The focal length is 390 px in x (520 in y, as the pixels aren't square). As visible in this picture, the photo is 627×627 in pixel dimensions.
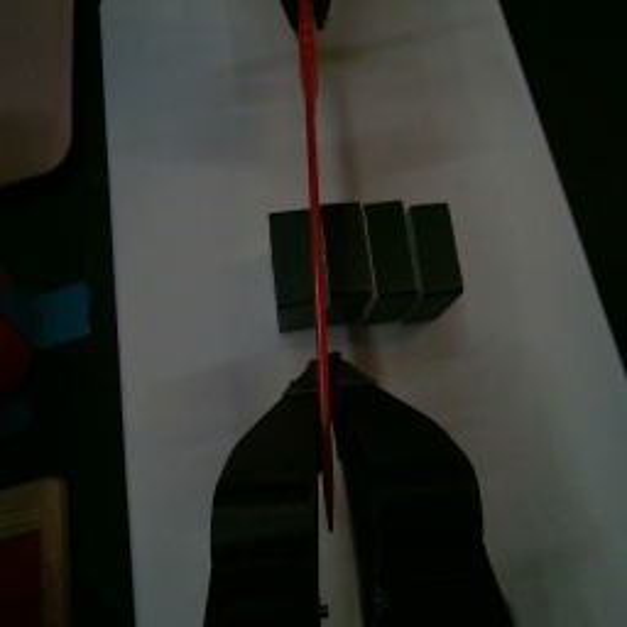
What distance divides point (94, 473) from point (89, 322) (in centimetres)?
5.8

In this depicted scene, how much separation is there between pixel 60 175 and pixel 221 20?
0.399ft

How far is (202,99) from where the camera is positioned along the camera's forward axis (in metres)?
0.231

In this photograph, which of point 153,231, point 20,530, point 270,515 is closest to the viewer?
point 270,515

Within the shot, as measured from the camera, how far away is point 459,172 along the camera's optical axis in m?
0.227

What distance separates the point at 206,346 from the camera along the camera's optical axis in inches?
7.83

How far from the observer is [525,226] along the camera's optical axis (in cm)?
22.1

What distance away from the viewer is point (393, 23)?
24.9cm

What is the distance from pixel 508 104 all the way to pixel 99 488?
283 millimetres

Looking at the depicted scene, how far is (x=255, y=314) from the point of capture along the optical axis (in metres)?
0.204

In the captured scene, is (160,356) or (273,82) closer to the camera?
(160,356)

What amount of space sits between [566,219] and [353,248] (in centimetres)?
14.2

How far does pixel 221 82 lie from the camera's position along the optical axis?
23.4 centimetres

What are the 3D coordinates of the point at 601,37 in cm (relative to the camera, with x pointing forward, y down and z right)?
(25.4, -14.0, 19.1)

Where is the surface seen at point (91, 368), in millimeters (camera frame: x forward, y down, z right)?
(194, 20, -114)

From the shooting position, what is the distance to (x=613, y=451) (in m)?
0.196

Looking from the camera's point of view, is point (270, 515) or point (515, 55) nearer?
point (270, 515)
